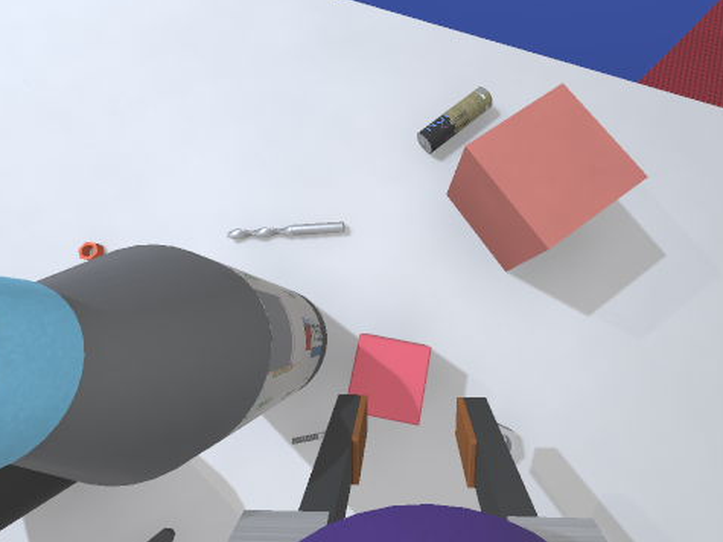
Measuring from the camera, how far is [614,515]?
0.546ft

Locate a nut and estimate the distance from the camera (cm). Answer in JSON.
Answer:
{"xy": [87, 248], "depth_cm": 21.6}

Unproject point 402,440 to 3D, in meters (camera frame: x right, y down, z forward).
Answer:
(0.024, 0.086, 0.183)

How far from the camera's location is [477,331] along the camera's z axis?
0.616ft

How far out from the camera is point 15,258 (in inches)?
8.72

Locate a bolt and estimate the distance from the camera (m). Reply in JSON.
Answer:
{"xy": [308, 437], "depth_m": 0.185}

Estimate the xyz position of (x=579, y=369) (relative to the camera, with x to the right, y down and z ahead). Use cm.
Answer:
(12.0, 5.3, 17.9)

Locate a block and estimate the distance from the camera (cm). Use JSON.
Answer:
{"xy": [539, 177], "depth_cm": 14.0}

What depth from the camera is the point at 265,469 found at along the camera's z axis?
0.618ft

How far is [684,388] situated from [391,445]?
0.159m

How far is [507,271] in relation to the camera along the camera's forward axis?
19.1 cm

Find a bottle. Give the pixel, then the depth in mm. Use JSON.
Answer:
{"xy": [127, 370], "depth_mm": 71}

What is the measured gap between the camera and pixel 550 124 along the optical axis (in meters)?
0.143

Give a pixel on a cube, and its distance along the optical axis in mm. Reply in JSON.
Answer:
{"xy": [390, 376], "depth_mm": 157}

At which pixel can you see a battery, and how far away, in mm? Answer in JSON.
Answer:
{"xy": [454, 119], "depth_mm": 195}

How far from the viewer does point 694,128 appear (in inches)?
7.57

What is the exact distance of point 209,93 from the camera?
229 mm
